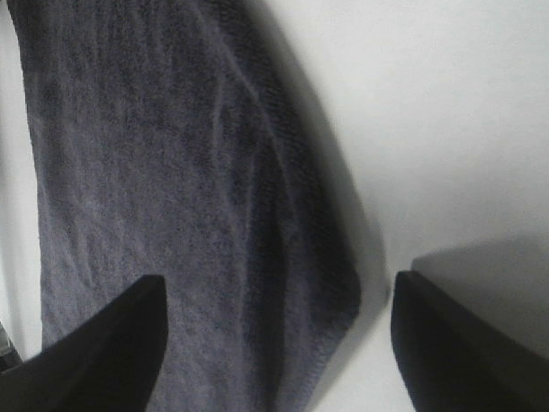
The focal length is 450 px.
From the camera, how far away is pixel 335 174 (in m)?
0.139

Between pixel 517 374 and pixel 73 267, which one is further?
pixel 73 267

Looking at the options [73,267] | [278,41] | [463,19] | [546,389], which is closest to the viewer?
[546,389]

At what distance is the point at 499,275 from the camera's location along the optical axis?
112 millimetres

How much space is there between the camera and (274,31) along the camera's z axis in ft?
0.459

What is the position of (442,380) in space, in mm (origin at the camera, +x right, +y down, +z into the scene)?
(34, 35, 93)

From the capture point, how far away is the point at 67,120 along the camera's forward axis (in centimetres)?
26.5

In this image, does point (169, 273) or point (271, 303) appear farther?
point (169, 273)

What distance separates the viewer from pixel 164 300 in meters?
0.117

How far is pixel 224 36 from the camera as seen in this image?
0.150 meters

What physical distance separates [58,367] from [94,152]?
196 mm

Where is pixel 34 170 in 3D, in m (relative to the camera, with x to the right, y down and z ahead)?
(-0.172, -0.026, 0.327)

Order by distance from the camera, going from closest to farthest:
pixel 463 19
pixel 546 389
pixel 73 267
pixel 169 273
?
pixel 546 389 → pixel 463 19 → pixel 169 273 → pixel 73 267

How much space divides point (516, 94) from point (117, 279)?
0.240 meters

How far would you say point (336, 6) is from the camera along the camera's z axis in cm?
12.2

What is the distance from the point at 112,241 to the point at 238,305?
11.0 centimetres

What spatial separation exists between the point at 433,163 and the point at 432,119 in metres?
0.011

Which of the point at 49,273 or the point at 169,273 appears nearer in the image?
the point at 169,273

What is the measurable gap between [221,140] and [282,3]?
5.6 centimetres

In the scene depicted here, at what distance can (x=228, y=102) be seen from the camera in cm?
16.3

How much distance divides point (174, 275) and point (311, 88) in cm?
13.0

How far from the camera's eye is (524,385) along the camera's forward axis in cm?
7.0

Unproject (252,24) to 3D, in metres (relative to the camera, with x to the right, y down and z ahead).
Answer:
(-0.007, -0.059, 0.146)
